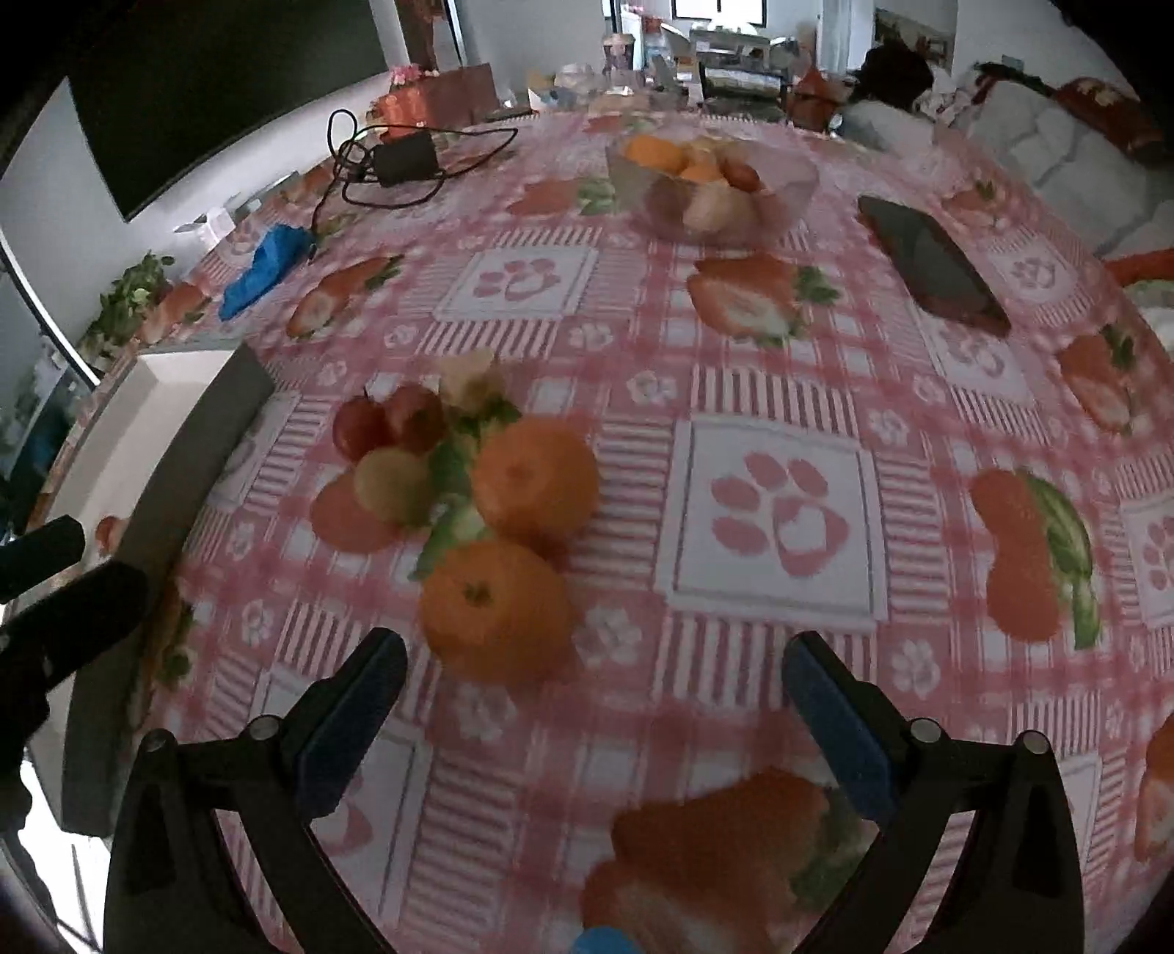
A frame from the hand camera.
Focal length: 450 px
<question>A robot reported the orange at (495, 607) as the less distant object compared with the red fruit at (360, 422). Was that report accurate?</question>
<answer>Yes</answer>
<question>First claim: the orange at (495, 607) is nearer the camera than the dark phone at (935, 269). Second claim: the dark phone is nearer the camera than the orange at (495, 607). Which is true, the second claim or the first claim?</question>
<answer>The first claim</answer>
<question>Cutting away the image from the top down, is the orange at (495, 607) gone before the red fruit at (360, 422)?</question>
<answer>No</answer>
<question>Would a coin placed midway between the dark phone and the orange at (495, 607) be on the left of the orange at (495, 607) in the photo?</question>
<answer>No</answer>
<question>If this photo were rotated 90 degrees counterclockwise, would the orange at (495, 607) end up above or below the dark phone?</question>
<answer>Below</answer>
